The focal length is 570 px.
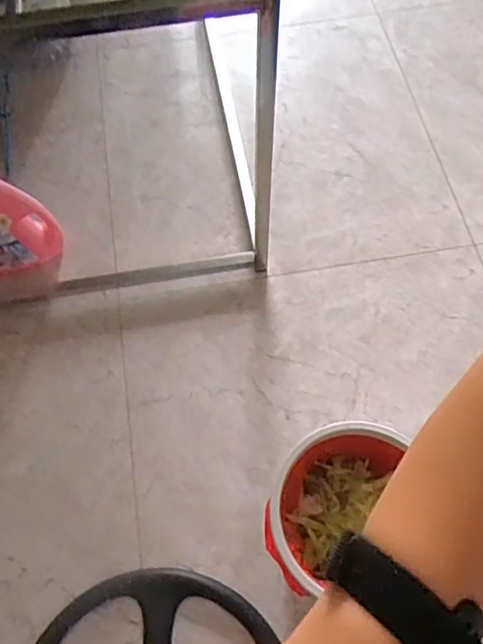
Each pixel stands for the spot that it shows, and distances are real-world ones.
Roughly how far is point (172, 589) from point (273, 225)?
0.751m

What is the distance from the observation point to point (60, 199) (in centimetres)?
135.9

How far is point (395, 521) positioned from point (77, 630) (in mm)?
918

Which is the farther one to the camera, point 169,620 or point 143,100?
point 143,100

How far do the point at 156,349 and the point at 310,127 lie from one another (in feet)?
2.441

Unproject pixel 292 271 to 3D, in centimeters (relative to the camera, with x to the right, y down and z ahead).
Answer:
(11.2, -11.0, 126.3)

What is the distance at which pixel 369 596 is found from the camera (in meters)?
0.211

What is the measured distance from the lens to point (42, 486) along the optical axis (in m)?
1.046

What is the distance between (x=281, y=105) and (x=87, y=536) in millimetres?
1159

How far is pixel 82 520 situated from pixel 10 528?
126 mm

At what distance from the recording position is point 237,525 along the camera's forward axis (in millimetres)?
1007

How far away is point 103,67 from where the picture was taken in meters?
1.538

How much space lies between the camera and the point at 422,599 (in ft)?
0.679

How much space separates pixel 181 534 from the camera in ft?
3.325

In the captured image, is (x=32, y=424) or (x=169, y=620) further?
(x=32, y=424)

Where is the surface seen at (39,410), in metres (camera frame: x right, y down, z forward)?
(-0.397, 0.173, 1.120)

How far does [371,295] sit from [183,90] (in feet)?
2.608

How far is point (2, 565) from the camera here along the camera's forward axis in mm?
987

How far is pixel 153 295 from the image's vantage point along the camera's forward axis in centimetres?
124.4

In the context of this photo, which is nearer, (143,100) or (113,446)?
(113,446)

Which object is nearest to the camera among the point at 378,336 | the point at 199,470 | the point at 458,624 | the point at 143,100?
the point at 458,624

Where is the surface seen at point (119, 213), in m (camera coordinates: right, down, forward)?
(-0.287, -0.255, 1.351)

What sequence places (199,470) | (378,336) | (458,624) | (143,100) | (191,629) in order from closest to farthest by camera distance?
(458,624) → (191,629) → (199,470) → (378,336) → (143,100)
